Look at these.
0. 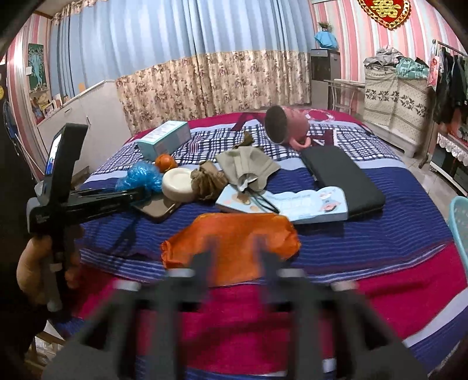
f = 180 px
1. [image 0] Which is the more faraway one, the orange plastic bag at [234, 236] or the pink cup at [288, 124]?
the pink cup
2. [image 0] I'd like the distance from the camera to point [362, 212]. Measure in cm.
17.5 cm
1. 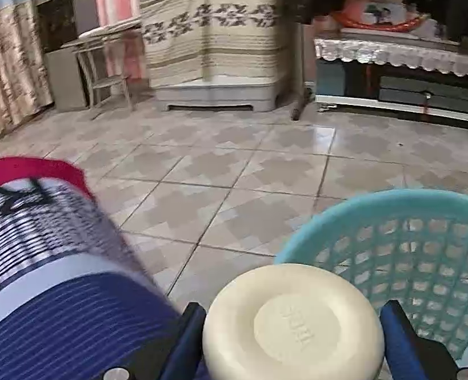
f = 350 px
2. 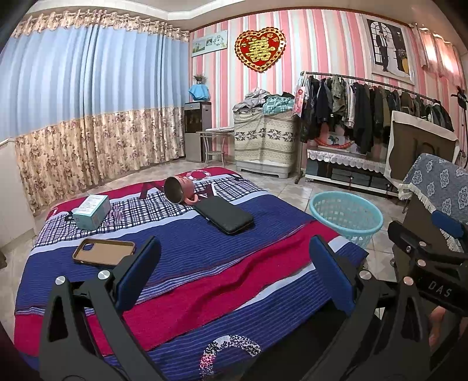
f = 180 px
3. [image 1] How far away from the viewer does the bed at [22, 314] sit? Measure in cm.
19.1 cm
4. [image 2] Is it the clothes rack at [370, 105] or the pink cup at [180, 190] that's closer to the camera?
the pink cup
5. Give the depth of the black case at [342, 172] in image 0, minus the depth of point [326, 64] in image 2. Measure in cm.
-159.7 cm
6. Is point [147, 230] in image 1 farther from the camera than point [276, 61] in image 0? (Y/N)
N
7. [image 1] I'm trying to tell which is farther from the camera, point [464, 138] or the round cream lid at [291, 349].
point [464, 138]
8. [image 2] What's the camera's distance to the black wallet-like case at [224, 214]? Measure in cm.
42.6 cm
